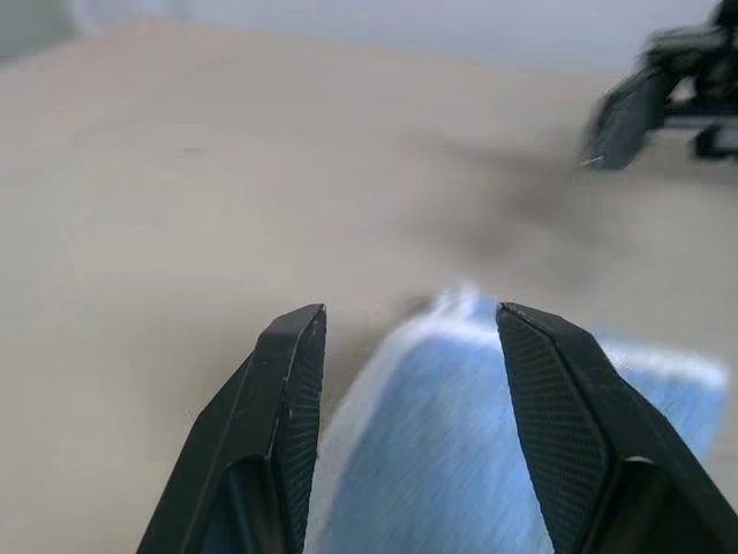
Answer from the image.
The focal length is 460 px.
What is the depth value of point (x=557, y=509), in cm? 7.1 cm.
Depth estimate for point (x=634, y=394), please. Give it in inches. 2.6 in.
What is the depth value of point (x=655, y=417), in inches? 2.5 in.
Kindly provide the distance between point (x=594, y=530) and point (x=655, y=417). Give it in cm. 1.8 cm.
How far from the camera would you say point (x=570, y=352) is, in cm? 7.3 cm.
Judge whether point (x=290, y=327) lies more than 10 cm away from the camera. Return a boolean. False
